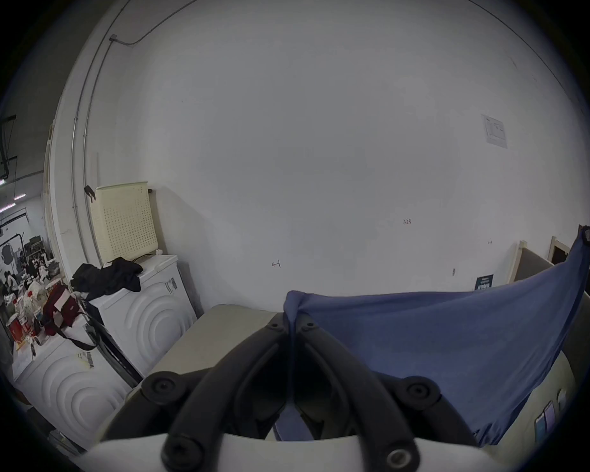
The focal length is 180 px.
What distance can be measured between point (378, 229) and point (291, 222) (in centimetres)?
39.9

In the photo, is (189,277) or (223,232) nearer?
(223,232)

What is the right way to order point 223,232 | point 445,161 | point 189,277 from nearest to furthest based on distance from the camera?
point 445,161
point 223,232
point 189,277

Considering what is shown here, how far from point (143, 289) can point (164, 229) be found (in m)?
0.507

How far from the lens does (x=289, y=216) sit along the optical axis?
0.832 m

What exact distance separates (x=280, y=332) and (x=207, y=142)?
1.014m

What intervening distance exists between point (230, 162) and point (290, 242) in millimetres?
496

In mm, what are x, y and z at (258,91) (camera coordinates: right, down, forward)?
(-176, -704, 684)

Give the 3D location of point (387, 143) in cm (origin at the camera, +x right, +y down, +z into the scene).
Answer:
(39.7, -40.2, 65.1)

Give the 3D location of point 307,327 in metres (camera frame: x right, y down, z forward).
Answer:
(0.007, 0.049, 0.089)

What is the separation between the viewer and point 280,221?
847mm

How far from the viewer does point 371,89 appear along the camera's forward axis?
588 millimetres

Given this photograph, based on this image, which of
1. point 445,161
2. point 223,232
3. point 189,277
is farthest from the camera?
point 189,277

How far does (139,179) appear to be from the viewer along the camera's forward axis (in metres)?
0.976

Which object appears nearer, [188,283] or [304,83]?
[304,83]

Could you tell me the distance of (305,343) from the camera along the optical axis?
0.079 metres

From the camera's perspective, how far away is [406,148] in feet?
2.093

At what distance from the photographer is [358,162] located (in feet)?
2.310

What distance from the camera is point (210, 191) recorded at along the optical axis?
88.3 centimetres

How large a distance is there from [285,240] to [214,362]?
643mm

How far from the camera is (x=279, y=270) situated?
3.021ft

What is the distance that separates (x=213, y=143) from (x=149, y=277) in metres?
0.765
